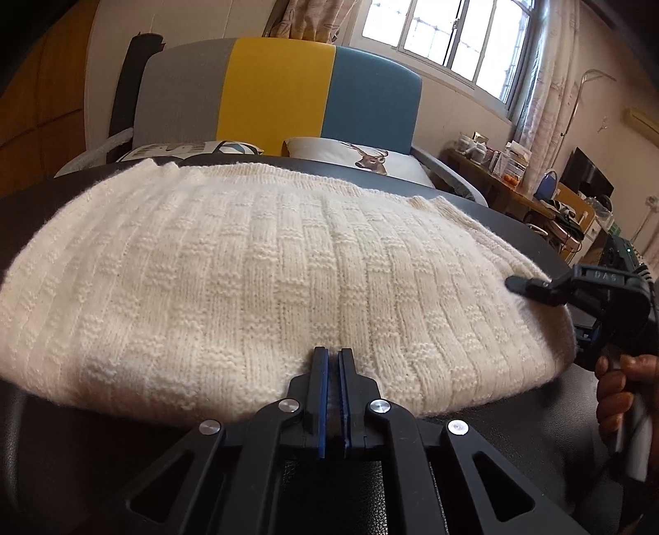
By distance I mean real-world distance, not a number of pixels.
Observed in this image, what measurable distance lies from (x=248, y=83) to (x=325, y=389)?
0.98m

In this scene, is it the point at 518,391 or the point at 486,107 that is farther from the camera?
the point at 486,107

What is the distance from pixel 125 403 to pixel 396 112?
1.09 m

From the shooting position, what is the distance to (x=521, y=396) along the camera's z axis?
0.471ft

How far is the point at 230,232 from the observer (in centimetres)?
12.6

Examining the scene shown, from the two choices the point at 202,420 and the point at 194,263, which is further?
the point at 194,263

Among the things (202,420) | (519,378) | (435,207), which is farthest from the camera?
(435,207)

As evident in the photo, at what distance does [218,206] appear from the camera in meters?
0.14

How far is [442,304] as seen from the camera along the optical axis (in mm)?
137

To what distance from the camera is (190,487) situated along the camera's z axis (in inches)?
1.62

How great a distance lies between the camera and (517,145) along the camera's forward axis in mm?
971

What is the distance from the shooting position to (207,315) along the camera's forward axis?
0.10m

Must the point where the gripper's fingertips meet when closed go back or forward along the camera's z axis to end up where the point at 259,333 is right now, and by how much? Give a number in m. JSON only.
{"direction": "back", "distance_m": 0.028}

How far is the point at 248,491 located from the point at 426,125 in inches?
58.32

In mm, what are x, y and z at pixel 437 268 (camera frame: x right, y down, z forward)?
(69, -13, 152)

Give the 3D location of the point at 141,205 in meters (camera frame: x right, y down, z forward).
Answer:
(-0.126, -0.056, 0.130)

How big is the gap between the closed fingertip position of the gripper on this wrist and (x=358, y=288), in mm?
38

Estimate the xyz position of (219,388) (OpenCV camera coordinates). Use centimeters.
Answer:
(-4.0, 3.6, 8.2)

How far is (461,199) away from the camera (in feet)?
1.54

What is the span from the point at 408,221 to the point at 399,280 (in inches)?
3.14

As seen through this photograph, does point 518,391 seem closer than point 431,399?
No

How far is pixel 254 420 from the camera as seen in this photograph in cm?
6.8

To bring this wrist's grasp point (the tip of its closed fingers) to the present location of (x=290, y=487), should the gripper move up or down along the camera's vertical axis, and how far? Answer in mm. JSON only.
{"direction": "down", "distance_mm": 55}

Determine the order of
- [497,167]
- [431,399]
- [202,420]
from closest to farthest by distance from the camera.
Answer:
[202,420], [431,399], [497,167]

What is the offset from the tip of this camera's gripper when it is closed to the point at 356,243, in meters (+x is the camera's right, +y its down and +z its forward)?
(0.016, -0.061, 0.013)

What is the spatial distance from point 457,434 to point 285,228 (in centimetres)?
12.8

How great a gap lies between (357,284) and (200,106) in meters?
0.96
